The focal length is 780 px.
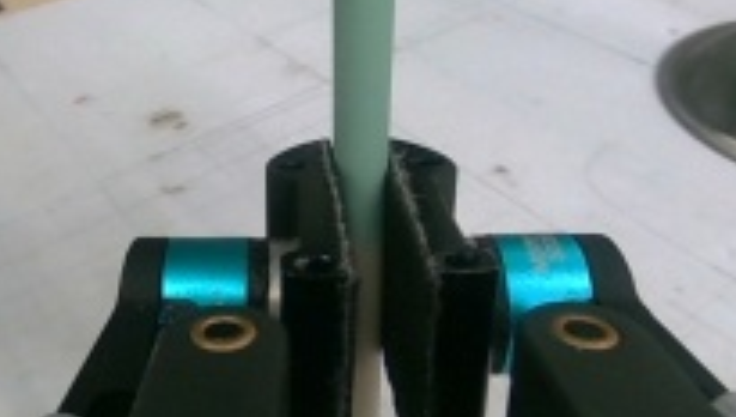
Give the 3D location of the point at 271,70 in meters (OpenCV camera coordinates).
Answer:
(-0.051, -0.072, 0.399)

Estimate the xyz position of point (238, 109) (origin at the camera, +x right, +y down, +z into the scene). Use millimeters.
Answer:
(-63, -48, 371)

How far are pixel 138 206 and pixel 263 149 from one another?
0.062m

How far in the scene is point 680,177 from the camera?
0.325m

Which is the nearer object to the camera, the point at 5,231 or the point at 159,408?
the point at 159,408

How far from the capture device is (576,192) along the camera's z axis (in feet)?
1.043

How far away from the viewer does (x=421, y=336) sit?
84 mm

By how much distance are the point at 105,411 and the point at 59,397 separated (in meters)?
0.191

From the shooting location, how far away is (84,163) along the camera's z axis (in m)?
0.339

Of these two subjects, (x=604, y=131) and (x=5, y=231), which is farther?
(x=604, y=131)

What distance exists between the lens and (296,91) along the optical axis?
382mm

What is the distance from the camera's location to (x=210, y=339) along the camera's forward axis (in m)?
0.069

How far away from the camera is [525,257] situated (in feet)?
0.282

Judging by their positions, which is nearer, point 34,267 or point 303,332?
point 303,332

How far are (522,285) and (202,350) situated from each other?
0.035 m

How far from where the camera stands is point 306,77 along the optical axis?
1.284ft

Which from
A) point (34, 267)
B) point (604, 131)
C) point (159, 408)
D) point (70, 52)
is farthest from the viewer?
point (70, 52)

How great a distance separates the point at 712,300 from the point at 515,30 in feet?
0.654

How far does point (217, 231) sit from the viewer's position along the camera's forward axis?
0.992ft

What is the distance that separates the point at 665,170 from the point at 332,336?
0.913 feet

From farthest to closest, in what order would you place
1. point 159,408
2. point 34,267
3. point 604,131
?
1. point 604,131
2. point 34,267
3. point 159,408

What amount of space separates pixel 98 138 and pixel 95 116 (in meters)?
0.020

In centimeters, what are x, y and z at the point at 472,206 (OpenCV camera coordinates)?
(3.9, -0.1, 31.2)
